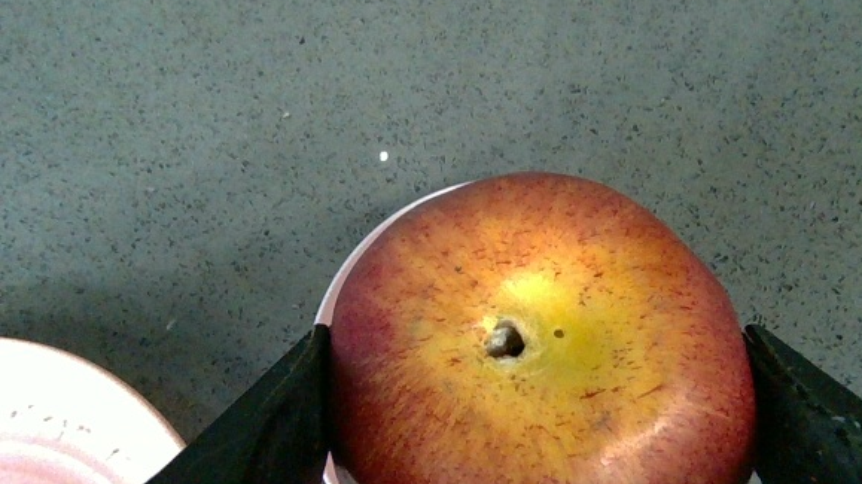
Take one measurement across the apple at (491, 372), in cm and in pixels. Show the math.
Real size ~ 6.2 cm
Opposite edges: (331, 372), (749, 372)
Size in pixels = 749 - 331 = 418 px
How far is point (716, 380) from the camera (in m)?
0.082
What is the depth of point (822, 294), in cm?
22.8
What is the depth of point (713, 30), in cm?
29.1
